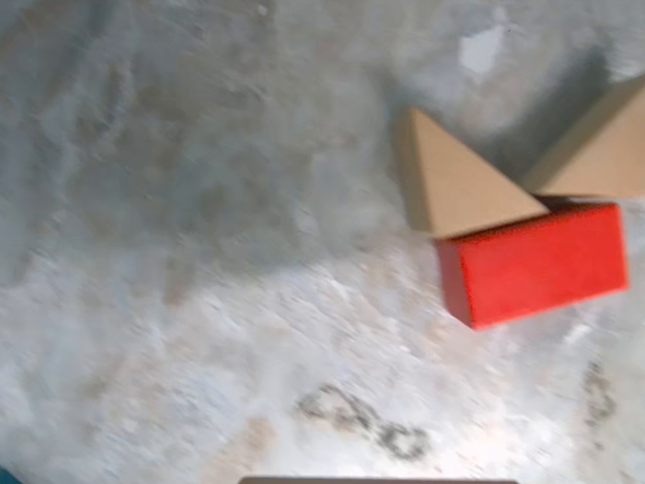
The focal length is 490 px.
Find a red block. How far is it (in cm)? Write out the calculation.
Location: (536, 265)
Edges: (524, 221), (545, 310)
Size in the image = √((545 - 524)² + (310 - 221)²) = 91 px
Physical size ≈ 3.0 cm
Distance from the camera = focal length × physical size / size in the image = 490 × 3.0 / 91 = 16.2 cm
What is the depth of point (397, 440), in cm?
19.7
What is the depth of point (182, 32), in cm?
16.3
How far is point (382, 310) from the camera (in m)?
0.19
